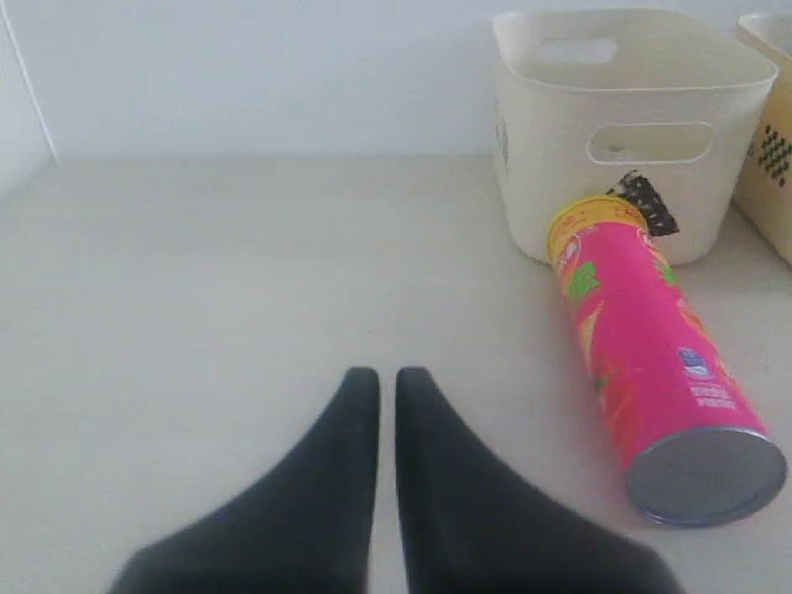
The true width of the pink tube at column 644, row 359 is 6 cm.
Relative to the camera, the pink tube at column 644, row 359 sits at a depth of 30 cm.
